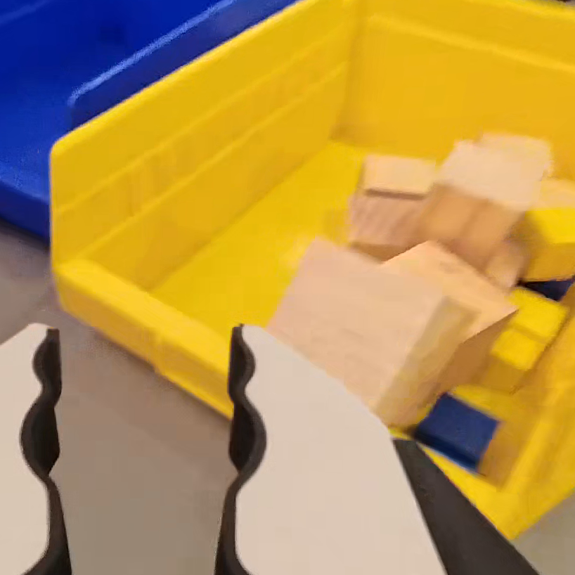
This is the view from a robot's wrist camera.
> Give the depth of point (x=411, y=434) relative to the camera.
0.245m
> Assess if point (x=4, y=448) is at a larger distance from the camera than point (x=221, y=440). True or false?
false
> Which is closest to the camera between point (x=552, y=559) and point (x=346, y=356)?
point (x=346, y=356)
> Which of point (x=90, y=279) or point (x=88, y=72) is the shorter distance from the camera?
point (x=90, y=279)
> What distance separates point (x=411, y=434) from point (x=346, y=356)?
0.063m
